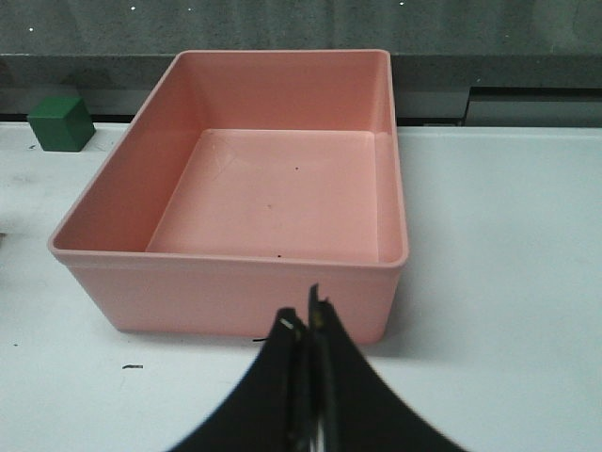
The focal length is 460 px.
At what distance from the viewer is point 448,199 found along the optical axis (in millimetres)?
479

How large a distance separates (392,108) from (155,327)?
0.27 metres

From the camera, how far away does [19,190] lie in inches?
20.57

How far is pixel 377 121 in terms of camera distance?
1.763 ft

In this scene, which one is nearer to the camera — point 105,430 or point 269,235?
point 105,430

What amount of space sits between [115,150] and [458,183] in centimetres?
34.2

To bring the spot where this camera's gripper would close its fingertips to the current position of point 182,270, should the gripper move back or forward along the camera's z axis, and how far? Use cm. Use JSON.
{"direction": "forward", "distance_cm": 19.0}

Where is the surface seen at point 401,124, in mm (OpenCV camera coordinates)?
(133, -116, 598)

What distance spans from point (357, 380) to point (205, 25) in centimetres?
60.3

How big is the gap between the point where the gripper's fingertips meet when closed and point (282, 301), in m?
0.21

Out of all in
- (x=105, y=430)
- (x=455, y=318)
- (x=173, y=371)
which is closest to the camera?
(x=105, y=430)

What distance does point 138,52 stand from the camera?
552 mm

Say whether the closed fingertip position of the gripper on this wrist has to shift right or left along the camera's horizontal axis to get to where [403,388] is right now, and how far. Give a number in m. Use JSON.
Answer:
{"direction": "right", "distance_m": 0.072}

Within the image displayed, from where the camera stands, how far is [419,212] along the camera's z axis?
46.6cm

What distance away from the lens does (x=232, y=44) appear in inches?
22.02

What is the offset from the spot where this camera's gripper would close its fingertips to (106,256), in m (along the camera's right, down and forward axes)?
(-0.127, -0.005, 0.185)

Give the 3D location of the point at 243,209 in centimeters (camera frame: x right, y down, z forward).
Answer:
(-5.7, -0.6, 47.7)

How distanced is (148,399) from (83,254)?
4.57 inches

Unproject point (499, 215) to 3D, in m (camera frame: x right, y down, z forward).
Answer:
(0.198, 0.000, 0.458)

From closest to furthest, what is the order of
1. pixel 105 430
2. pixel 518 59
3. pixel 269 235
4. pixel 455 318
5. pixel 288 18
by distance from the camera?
pixel 105 430 < pixel 455 318 < pixel 269 235 < pixel 518 59 < pixel 288 18

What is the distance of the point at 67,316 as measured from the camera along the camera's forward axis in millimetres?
392

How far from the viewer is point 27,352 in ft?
1.21

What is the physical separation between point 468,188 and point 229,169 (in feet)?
0.86

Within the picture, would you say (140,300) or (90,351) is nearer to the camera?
(140,300)

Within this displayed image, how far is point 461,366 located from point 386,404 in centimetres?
30.2

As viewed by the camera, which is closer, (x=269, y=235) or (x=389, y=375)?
(x=389, y=375)

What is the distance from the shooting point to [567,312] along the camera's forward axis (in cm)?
37.4
